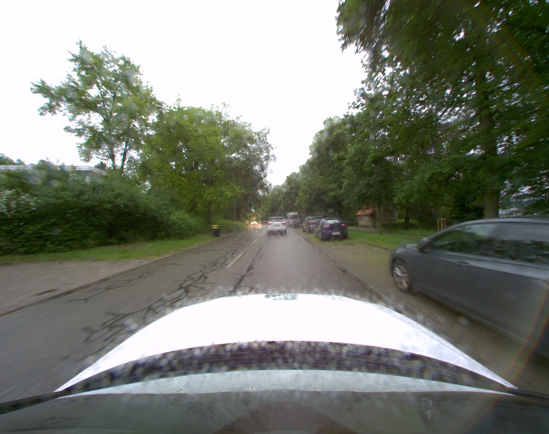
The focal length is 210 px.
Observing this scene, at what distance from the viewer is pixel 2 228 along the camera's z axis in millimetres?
7995

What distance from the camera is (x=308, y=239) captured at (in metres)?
13.4

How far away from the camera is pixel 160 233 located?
1615 cm

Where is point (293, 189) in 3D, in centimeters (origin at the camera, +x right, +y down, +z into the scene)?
(433, -753, 6014)

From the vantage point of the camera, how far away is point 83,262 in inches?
296

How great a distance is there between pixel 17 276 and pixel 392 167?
72.4 ft

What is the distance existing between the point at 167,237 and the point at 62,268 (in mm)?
7915

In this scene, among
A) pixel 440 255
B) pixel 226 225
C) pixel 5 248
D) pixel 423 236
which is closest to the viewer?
pixel 440 255

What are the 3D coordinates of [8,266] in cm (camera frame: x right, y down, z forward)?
(-888, 166, 677)

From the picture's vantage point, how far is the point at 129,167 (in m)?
16.3

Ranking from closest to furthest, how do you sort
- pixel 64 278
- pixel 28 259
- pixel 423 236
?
pixel 423 236 < pixel 64 278 < pixel 28 259

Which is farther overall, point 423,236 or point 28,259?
point 28,259

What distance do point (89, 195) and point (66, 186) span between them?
97cm

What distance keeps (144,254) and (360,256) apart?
29.2 ft

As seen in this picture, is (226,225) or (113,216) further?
(226,225)

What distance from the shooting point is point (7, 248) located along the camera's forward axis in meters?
8.31

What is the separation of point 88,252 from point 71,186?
10.1 ft

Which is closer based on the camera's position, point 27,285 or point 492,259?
point 492,259

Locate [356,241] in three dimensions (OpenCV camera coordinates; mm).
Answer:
(4290, 1408, 11196)

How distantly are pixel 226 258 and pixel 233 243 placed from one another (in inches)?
190

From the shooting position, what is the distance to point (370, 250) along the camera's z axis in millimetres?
8517

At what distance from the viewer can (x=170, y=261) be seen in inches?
313

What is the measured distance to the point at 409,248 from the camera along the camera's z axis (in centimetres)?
371
